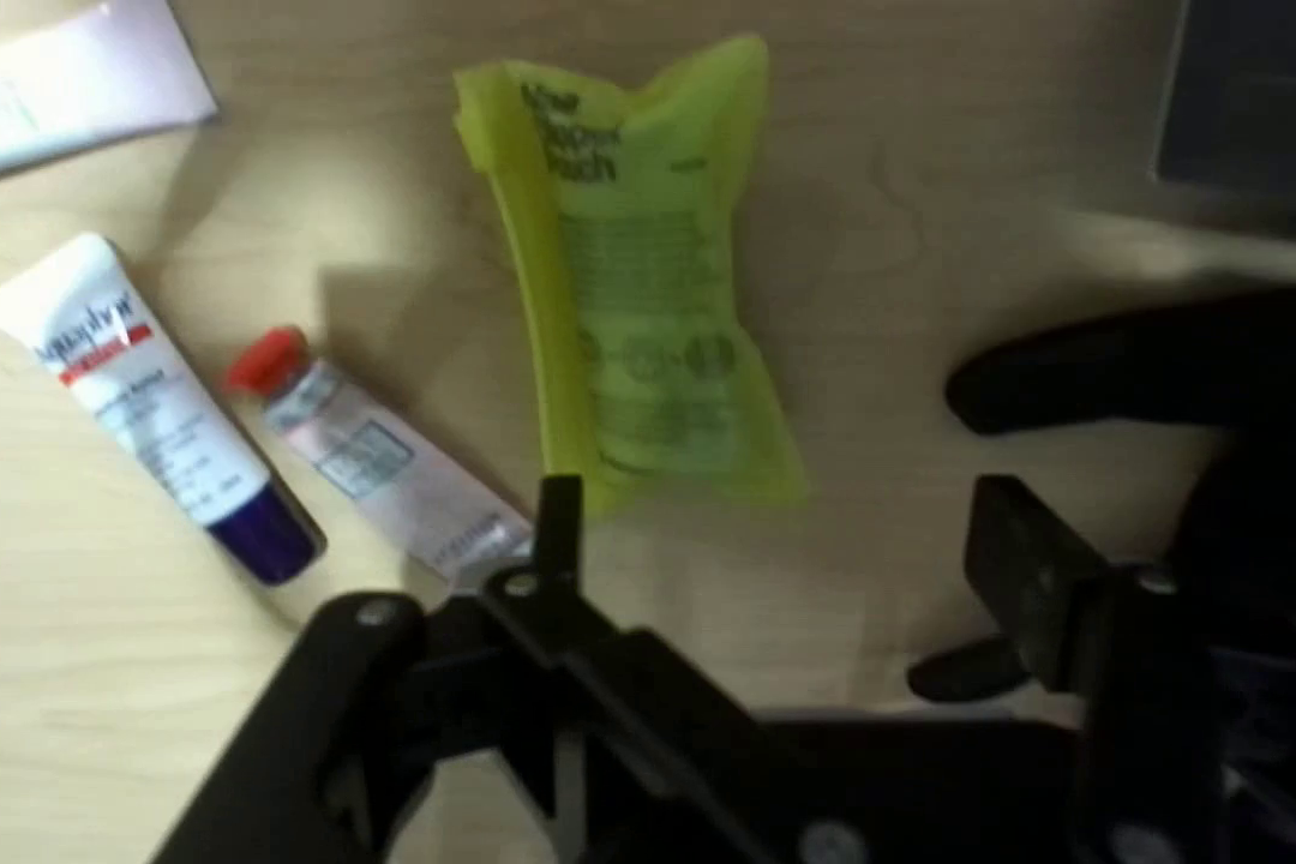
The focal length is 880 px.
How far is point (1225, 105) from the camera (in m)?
0.154
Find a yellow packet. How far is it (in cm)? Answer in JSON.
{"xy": [649, 276], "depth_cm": 17.6}
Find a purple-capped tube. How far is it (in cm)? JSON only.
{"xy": [166, 413], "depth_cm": 18.5}
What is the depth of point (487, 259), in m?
0.189
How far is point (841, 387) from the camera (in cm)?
19.9
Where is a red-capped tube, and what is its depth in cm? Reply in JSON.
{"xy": [393, 462], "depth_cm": 19.7}
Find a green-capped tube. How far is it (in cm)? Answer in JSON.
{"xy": [39, 96], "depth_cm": 17.0}
